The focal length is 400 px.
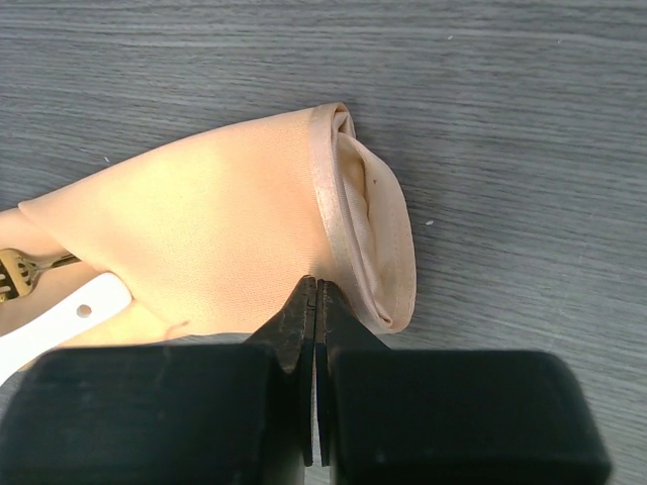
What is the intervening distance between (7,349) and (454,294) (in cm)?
20.6

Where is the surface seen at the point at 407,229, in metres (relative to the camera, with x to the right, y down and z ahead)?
(0.029, -0.004, 0.139)

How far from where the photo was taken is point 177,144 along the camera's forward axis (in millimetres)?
162

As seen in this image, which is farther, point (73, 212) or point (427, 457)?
point (73, 212)

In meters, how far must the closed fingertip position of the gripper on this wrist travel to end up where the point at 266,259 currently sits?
0.02

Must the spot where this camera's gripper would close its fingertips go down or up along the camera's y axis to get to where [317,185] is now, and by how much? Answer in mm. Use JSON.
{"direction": "up", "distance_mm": 36}

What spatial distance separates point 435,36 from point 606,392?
0.456 ft

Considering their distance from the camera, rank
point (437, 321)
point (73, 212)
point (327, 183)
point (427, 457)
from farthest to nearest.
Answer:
point (73, 212)
point (437, 321)
point (327, 183)
point (427, 457)

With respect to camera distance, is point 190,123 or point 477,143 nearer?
point 477,143

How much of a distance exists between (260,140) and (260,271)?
0.05 m

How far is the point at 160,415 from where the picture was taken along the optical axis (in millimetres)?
32

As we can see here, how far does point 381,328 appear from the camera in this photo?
14.0 cm

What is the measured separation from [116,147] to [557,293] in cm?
19.8

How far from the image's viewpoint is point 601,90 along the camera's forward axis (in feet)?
0.41

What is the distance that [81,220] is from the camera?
0.584 ft

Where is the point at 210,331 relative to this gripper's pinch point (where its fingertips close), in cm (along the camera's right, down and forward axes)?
(-4.7, 2.1, 2.3)

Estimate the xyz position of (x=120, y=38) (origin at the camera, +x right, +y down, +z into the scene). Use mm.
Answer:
(-92, -91, 176)

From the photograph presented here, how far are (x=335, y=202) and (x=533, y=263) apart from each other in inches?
2.92

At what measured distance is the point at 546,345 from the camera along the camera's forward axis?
0.14m

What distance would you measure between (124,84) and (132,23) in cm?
2.6

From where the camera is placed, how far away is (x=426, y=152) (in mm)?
144

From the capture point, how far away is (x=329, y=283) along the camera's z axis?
0.14 metres

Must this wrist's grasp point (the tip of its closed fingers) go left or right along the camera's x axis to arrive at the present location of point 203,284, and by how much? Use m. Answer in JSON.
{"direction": "left", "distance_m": 0.048}

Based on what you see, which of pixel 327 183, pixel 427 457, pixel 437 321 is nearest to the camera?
pixel 427 457

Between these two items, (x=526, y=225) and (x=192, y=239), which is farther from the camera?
(x=192, y=239)

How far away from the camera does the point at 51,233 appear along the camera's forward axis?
0.604ft

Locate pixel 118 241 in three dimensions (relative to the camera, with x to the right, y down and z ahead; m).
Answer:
(-0.091, 0.000, 0.174)
